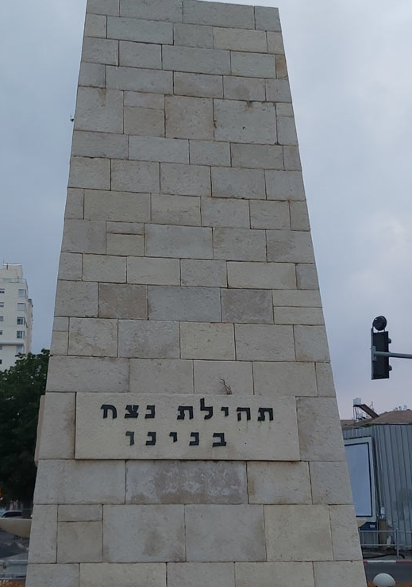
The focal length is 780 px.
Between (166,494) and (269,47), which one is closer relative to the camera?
(166,494)

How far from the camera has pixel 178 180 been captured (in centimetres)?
991

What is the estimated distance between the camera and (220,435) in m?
9.02

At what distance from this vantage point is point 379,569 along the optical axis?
25.3m

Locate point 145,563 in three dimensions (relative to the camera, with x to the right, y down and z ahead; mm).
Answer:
(-653, 2918, 8484)

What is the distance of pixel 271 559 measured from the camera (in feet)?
28.7

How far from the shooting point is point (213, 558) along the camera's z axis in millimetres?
8639

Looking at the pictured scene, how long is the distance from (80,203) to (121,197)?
0.52 m

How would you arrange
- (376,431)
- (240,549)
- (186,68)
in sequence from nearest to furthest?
(240,549)
(186,68)
(376,431)

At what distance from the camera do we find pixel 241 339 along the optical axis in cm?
944

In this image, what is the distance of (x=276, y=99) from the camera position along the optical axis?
10.6 m

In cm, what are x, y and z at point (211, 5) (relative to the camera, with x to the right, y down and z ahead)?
(8, -409, 1089)

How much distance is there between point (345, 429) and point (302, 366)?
3168cm

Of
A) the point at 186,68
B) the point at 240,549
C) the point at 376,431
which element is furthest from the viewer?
the point at 376,431

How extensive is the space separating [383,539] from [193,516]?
28.3 meters

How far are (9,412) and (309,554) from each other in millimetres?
38694

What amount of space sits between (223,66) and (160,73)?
90 cm

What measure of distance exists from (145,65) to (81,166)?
1.78 m

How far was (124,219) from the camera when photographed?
9.59 meters

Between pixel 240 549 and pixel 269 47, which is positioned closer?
pixel 240 549

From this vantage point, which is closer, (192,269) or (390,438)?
(192,269)

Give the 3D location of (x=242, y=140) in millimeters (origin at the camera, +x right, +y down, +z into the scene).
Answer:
(486, -2047, 10287)

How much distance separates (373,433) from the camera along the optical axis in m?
36.0
